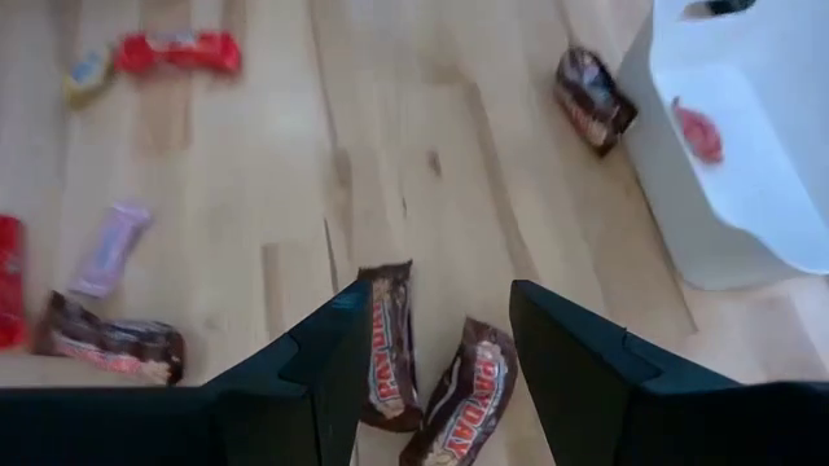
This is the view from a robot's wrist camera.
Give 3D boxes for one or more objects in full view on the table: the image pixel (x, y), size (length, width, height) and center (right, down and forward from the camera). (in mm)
brown candy bar: [152, 351]; [89, 33, 25]; [-172, 63, 242] mm
brown candy bar: [588, 95]; [85, 36, 33]; [129, -98, 311] mm
red candy bar: [139, 52]; [86, 29, 18]; [-177, -134, 316] mm

